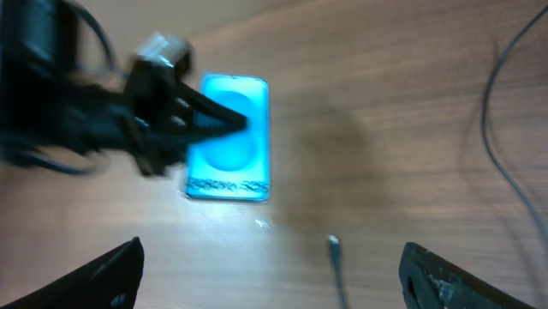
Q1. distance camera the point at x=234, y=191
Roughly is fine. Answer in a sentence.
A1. Relative to the camera, the point at x=234, y=191 sits at a depth of 23 cm.

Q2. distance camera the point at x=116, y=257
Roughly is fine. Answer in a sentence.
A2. Relative to the camera, the point at x=116, y=257 sits at a depth of 8 cm.

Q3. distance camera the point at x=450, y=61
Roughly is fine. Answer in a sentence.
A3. Relative to the camera, the point at x=450, y=61 sits at a depth of 37 cm.

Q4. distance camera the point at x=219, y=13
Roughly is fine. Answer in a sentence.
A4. Relative to the camera, the point at x=219, y=13 sits at a depth of 53 cm.

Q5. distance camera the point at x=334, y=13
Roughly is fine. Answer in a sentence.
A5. Relative to the camera, the point at x=334, y=13 sits at a depth of 46 cm.

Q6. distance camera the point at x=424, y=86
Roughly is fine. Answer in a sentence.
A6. Relative to the camera, the point at x=424, y=86 sits at a depth of 37 cm.

